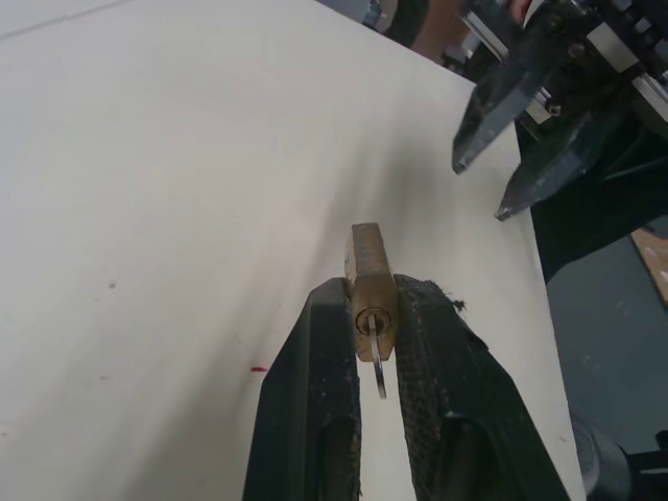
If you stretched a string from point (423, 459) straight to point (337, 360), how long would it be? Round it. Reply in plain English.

I get 0.02 m.

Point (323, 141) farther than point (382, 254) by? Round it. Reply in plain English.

Point (323, 141) sits 0.21 m further back.

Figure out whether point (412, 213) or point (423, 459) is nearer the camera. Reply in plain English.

Point (423, 459) is nearer.

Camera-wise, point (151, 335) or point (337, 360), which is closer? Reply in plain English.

Pretty sure it's point (337, 360).

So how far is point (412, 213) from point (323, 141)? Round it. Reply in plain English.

Looks like 0.09 m.

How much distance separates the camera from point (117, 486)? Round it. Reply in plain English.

Depth: 0.13 m.

